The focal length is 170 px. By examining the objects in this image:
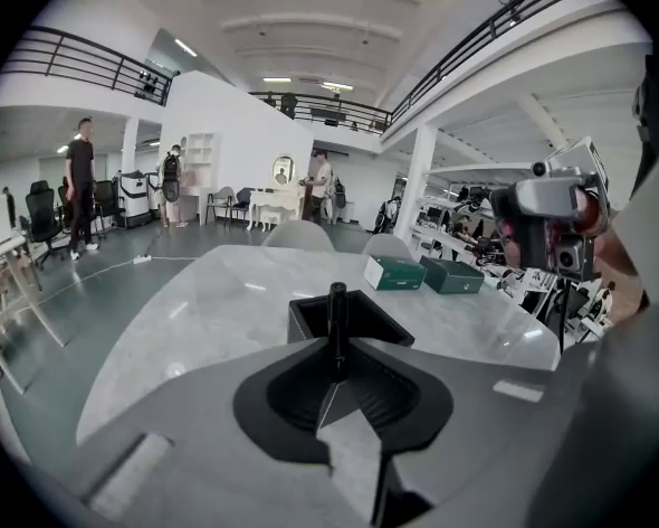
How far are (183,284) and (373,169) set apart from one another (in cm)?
627.2

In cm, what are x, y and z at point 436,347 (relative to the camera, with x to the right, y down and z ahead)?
(20.8, 16.8, 28.0)

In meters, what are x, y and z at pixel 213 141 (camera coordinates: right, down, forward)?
(-2.443, -2.507, 2.636)

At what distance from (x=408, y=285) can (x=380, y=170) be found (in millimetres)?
6079

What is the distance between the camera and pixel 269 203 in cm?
300.5

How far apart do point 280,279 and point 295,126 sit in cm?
378.6

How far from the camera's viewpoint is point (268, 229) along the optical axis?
342.6cm

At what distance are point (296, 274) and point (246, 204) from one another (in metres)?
3.46

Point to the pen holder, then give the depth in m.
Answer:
(301, 324), 0.146 m

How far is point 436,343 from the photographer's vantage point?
0.29 metres

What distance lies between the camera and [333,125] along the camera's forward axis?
13.929 ft

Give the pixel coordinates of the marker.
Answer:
(335, 319)

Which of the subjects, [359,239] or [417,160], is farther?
[359,239]

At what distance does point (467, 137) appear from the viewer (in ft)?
6.92

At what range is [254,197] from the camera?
291.4 centimetres

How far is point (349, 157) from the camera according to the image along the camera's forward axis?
5072 millimetres

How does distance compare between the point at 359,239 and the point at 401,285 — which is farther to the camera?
the point at 359,239

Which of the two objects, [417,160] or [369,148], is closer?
[417,160]

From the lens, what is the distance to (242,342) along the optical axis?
0.784 ft
